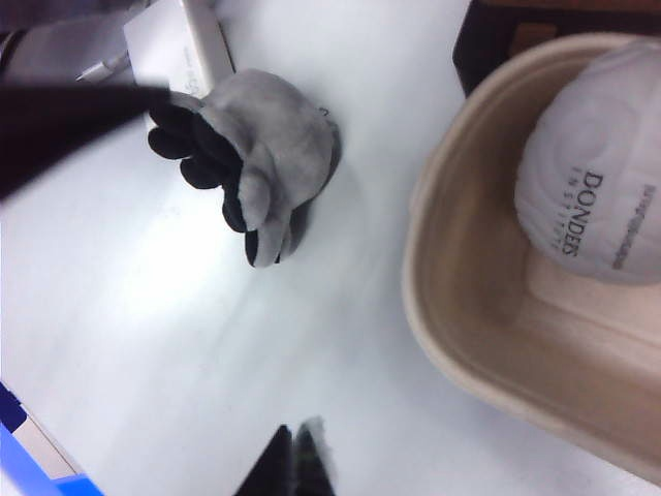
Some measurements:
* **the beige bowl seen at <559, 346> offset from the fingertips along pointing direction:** 6.9 cm
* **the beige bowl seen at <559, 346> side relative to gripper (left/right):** right
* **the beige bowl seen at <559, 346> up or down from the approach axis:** down
